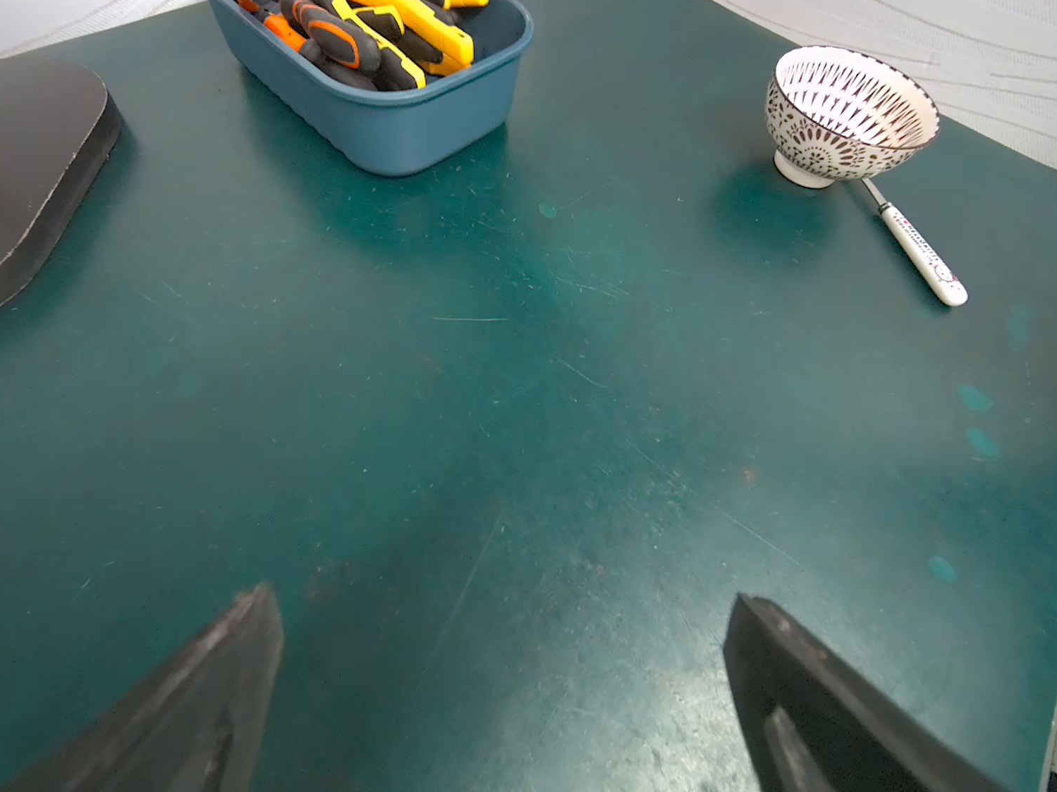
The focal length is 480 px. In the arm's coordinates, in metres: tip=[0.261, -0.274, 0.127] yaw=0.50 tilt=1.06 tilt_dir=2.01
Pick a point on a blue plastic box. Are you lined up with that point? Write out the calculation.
Blue plastic box: pixel (396, 132)
Where the gripper would land if it went straight down: (475, 657)
Error right in the picture ≈ -0.059 m
Error up in the picture ≈ 0.259 m
Picture right, in the arm's axes = (cos(yaw), sin(yaw)) = (cos(0.50), sin(0.50)) = (0.878, 0.479)
Picture up, in the arm's axes = (-sin(yaw), cos(yaw)) = (-0.479, 0.878)
Move = error right · picture right + error up · picture up = -0.059 · (0.878, 0.479) + 0.259 · (-0.479, 0.878) = (-0.176, 0.199) m
Target = tip + move = (0.261, -0.274) + (-0.176, 0.199) = (0.085, -0.075) m
Distance to move = √((-0.176)² + 0.199²) = 0.266 m
Lined up (within 0.02 m)? 0.266 ≥ 0.02, so no
